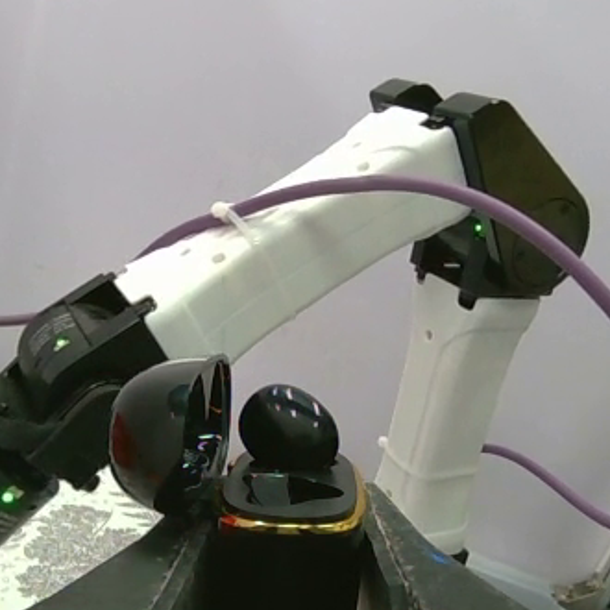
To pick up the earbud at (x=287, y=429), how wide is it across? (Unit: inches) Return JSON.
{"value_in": 0.7}

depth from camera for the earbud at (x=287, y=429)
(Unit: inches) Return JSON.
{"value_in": 5.2}

